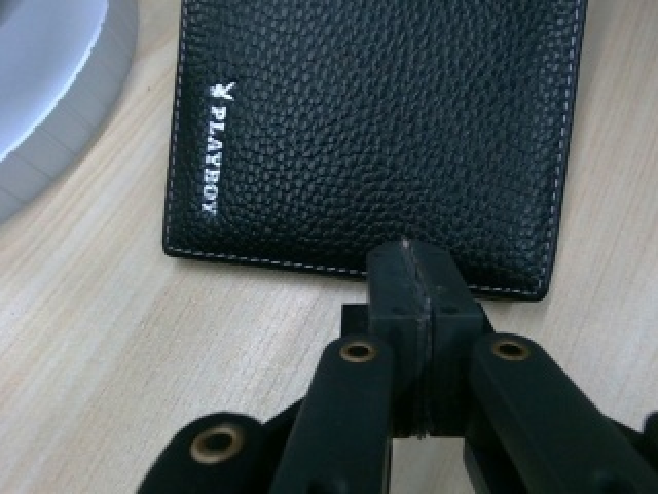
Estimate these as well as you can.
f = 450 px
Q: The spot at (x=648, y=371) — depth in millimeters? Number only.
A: 98
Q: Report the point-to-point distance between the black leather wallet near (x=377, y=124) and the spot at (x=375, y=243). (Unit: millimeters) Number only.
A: 31
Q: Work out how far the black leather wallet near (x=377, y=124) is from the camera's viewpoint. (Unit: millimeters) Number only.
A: 115
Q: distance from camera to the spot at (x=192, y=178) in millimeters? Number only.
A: 123
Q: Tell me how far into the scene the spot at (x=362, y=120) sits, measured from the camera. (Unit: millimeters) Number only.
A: 116
